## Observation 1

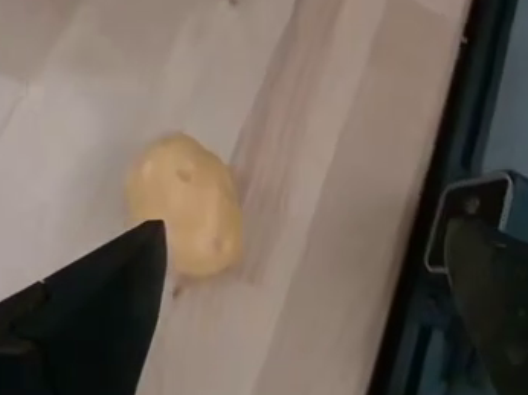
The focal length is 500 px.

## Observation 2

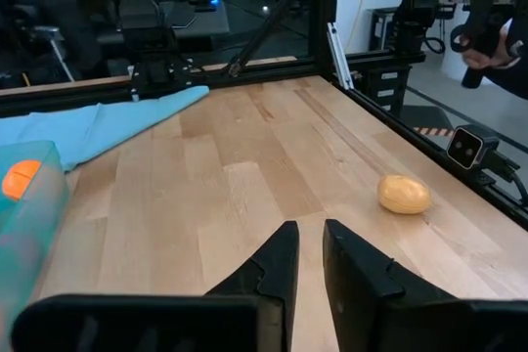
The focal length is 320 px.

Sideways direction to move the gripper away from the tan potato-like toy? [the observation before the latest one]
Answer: Right.
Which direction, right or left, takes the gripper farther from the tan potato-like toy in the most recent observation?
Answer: Left.
